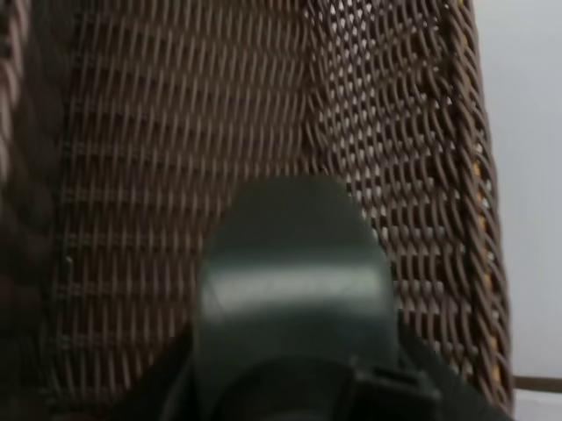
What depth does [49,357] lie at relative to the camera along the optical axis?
22.0 centimetres

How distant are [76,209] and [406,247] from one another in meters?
0.15

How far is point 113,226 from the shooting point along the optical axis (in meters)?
0.24

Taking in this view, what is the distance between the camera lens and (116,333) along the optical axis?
0.770ft

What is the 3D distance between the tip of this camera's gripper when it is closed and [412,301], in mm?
124

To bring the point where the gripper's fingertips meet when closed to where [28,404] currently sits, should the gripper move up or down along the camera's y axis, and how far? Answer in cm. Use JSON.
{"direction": "down", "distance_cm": 4.0}

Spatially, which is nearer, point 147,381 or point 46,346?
point 147,381

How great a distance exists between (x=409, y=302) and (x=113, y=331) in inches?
5.15

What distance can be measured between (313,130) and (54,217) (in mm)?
145

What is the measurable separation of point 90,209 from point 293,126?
12.1 cm

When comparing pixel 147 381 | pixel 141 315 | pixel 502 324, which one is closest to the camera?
pixel 147 381

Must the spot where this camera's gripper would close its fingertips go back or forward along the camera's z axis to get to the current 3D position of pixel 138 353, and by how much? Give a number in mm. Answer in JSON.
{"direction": "forward", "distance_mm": 115}

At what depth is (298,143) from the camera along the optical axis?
29.9cm

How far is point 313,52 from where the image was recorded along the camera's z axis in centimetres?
31.2

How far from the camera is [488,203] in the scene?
21.2 cm

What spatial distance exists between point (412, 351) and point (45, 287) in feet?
0.57

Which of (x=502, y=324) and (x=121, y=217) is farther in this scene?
(x=121, y=217)

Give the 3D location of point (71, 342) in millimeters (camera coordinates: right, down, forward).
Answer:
(-89, 54, 226)

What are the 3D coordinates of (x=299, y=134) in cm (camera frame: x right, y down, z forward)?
(1.0, -4.6, 30.0)

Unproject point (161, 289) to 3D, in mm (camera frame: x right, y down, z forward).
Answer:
(-56, 35, 248)

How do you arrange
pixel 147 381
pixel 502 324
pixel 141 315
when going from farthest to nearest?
pixel 141 315, pixel 502 324, pixel 147 381

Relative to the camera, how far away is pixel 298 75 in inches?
12.14

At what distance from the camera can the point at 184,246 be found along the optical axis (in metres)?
0.26

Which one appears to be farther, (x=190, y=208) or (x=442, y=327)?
(x=190, y=208)

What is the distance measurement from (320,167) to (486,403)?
0.22 meters

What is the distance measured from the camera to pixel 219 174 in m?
0.27

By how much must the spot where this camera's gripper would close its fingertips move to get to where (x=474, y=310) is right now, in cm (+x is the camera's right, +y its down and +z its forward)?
(6.9, 0.6, 8.5)
